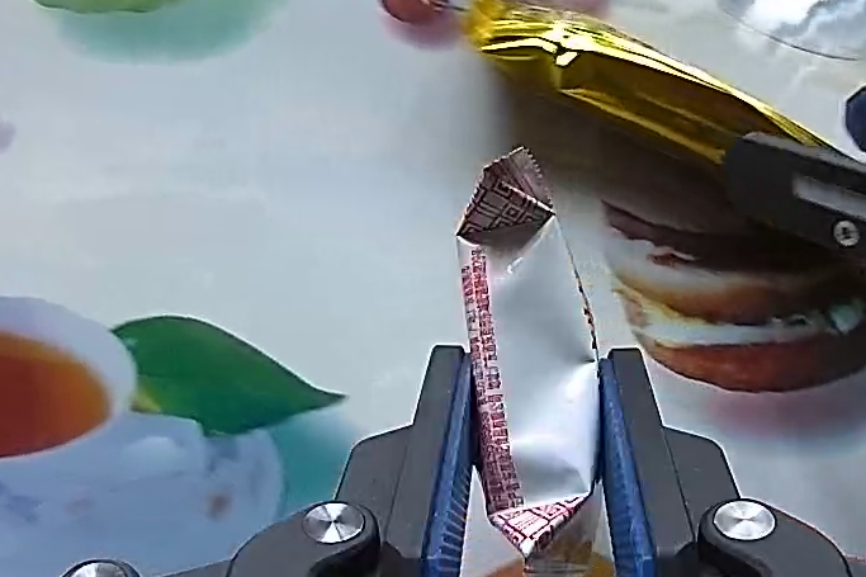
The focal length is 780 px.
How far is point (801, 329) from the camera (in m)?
0.191
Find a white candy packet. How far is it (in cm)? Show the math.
Pixel: (521, 288)
Opposite edges: (474, 384), (597, 373)
Apparent size = √((597 − 474)² + (384 − 373)²) = 123 px
Physical size ≈ 1.8 cm
Depth = focal length × physical size ÷ apparent size = 780 × 1.8 ÷ 123 = 11.4 cm
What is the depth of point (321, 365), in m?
0.147
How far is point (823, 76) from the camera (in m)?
0.251
